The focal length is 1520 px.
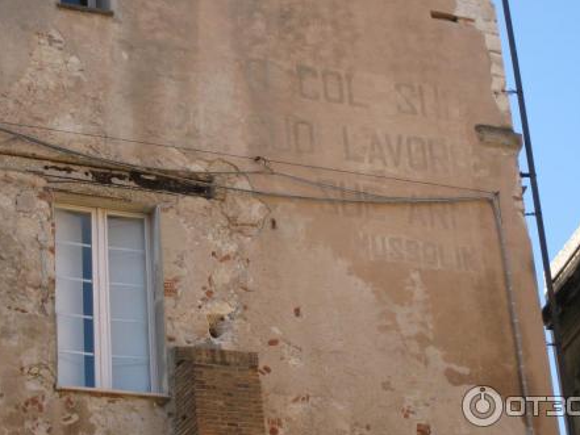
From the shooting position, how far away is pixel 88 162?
47.8ft

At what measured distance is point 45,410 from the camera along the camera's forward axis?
1327cm

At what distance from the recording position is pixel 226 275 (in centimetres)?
1473

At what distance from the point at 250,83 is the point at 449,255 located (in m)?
2.76

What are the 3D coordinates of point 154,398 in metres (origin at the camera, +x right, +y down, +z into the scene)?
(-1.24, 1.66, 13.82)

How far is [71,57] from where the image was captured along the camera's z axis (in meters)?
15.0

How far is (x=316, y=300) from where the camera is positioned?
49.2 ft

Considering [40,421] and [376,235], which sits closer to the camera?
[40,421]

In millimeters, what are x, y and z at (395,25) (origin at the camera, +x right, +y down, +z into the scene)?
(1173, -2141, 16930)

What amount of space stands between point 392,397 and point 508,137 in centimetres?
364

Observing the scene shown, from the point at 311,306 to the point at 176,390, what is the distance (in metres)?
1.80

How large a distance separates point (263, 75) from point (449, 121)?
2228 mm

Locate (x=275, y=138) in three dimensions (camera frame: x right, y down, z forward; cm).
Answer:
(-15, -81, 1563)

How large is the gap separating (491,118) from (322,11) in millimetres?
2244

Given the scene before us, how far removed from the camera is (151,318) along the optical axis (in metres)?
14.4

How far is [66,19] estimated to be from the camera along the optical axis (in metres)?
15.1

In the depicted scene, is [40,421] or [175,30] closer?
[40,421]

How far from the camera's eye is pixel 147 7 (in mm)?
15597

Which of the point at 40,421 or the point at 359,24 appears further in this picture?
the point at 359,24

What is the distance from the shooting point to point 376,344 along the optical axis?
1509 centimetres

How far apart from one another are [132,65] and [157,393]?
135 inches
